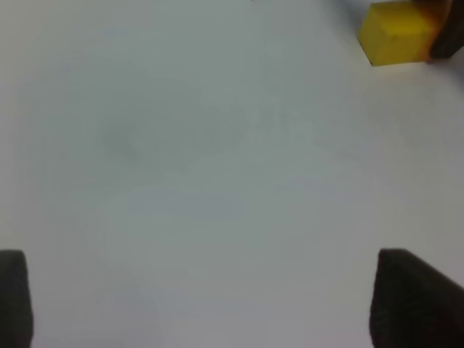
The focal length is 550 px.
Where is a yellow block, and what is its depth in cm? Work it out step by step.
Position in the image: (399, 30)
Opposite edges: (402, 1), (408, 62)
Apparent size = √((408 − 402)² + (62 − 1)²) = 61 px
Actual size ≈ 5.2 cm
Distance = focal length × actual size ÷ apparent size = 550 × 5.2 ÷ 61 = 46.9 cm
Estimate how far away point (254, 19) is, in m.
0.515
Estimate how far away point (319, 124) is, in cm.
44.5
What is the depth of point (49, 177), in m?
0.407
